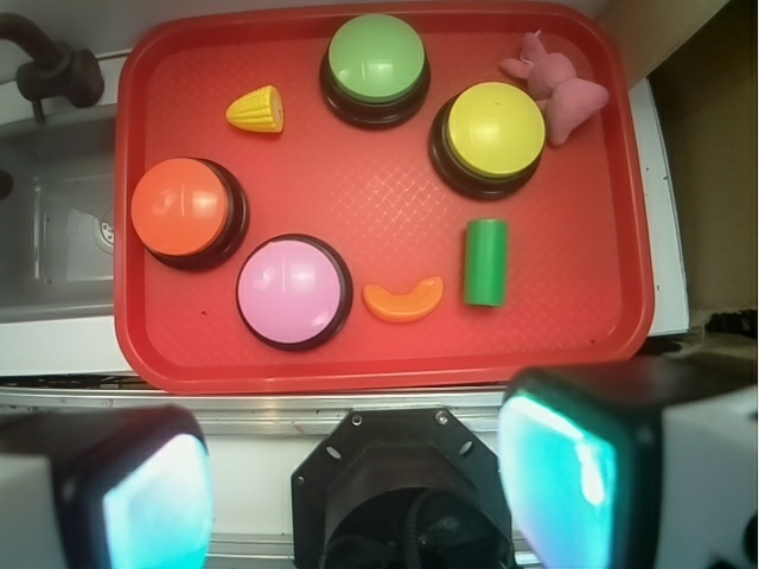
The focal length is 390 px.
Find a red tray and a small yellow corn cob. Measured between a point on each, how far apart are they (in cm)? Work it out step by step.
Red tray: pixel (617, 237), depth ≈ 29.7 cm
Small yellow corn cob: pixel (257, 109), depth ≈ 28.8 cm
Offset in the image plane ≈ 29.3 cm
Depth offset = 29.7 - 28.8 = 0.9 cm
Distance = √(offset in the image plane² + depth offset²) = √(29.3² + 0.9²) = 29.3 cm
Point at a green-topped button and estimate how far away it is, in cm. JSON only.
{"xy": [375, 59], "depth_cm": 27.4}
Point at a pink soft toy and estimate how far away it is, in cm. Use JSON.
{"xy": [557, 89], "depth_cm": 28.1}
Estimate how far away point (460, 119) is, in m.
0.269
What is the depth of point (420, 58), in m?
0.275
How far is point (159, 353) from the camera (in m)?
0.294
